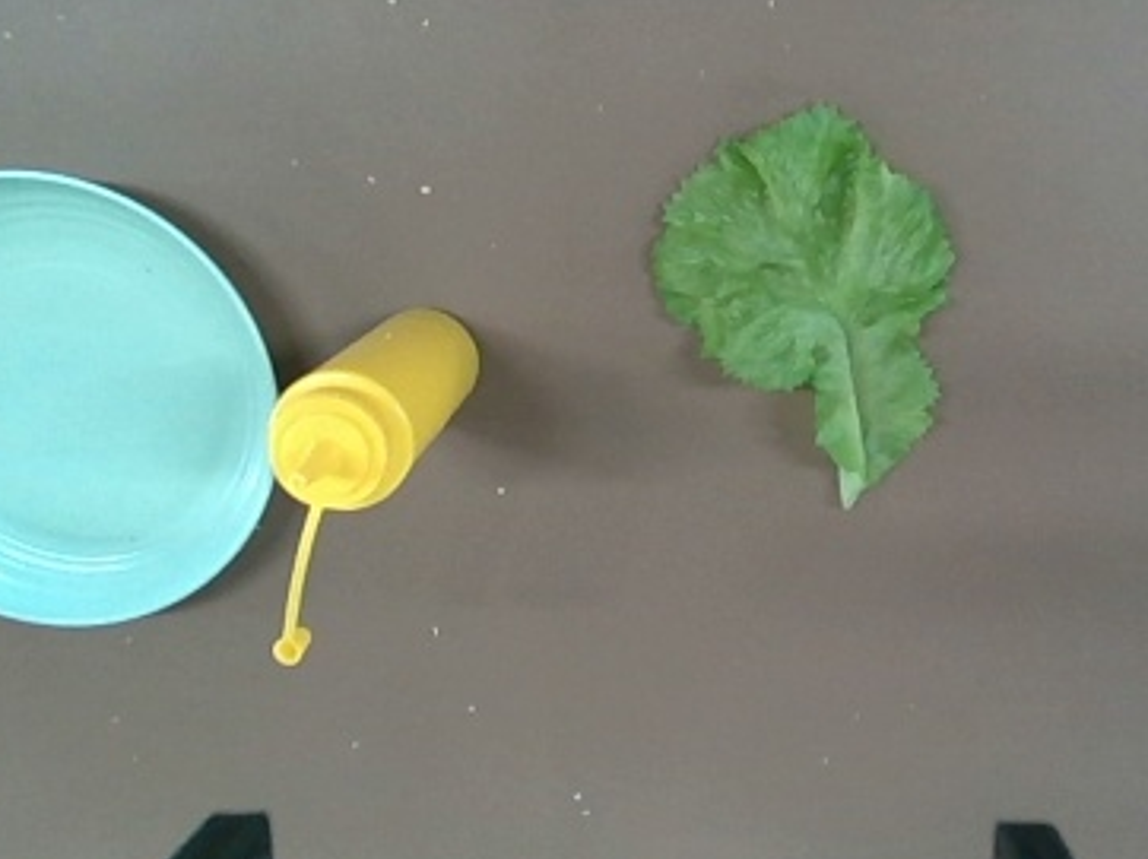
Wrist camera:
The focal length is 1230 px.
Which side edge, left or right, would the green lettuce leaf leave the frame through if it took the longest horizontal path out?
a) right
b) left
b
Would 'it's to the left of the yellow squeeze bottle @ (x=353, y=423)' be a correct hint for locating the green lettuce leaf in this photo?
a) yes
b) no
b
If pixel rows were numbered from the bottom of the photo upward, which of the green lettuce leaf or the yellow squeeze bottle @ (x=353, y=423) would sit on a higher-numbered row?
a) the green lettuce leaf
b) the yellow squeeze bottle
a
